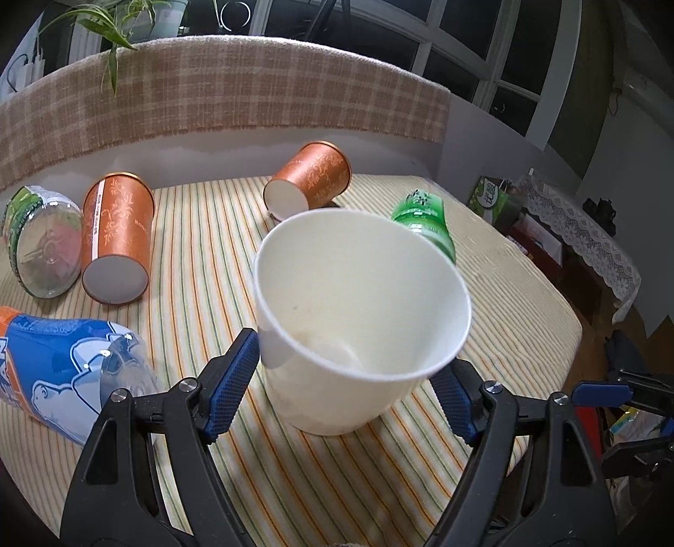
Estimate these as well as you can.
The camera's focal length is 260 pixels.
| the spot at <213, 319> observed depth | 6.1in |
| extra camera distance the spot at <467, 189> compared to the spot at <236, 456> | 23.1in |
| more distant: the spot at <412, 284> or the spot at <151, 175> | the spot at <151, 175> |
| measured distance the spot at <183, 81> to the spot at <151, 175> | 5.2in |
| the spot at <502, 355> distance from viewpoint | 7.2in |
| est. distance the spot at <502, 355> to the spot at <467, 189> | 25.1in |
